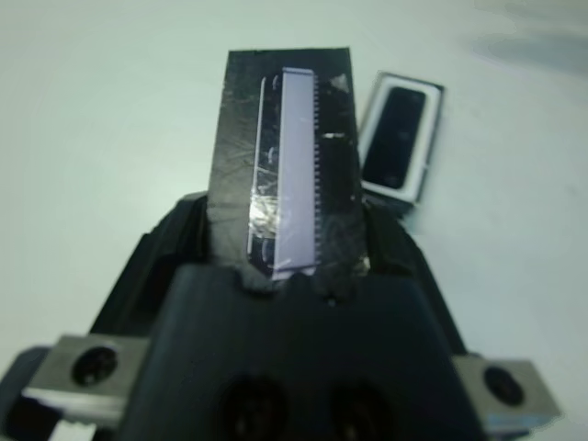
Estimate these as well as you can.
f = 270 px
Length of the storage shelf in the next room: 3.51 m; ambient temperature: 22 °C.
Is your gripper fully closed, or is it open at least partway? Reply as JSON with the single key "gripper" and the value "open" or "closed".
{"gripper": "open"}
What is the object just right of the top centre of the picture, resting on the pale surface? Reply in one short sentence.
It is a small rectangular object with a dark centre and a pale silvery border.
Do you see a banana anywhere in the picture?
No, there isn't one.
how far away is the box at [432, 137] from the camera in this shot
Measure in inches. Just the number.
7.9
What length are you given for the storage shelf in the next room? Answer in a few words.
3.51 m
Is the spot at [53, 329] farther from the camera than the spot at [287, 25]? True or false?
False.
